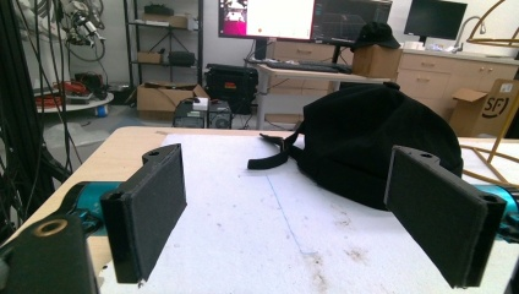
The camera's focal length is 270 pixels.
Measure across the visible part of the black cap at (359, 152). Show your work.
Actual size ≈ 13.2 cm
Endpoints: (345, 198), (380, 85)
Size in pixels = sqrt((380 - 345)^2 + (198 - 85)^2) = 118 px
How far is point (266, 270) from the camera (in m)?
0.183
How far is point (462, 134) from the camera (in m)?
2.624
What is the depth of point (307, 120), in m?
0.334
